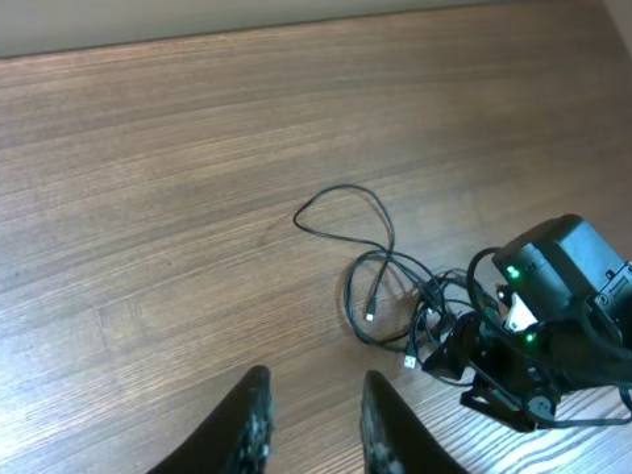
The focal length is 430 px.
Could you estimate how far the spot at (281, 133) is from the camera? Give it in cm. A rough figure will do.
53 centimetres
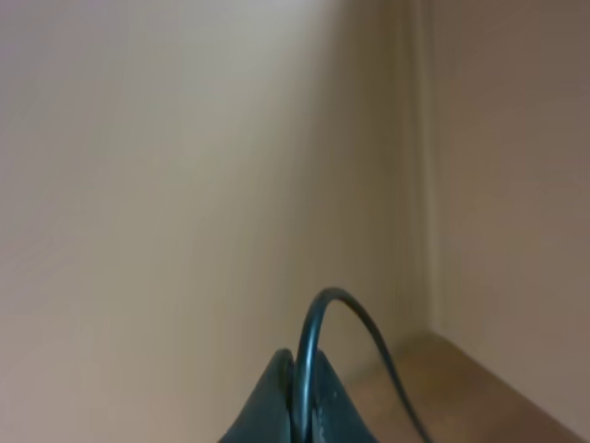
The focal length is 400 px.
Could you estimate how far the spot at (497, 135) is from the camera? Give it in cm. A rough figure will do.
52 centimetres
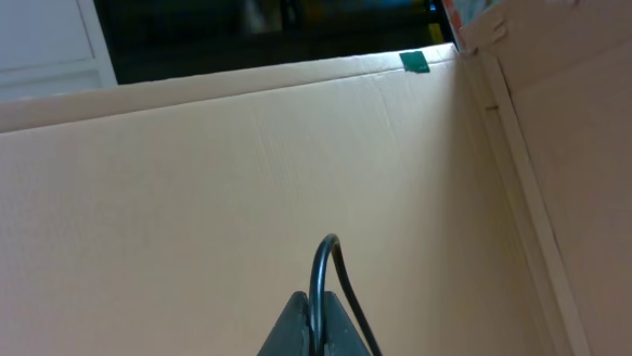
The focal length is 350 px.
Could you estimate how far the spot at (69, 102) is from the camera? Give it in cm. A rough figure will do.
39 centimetres
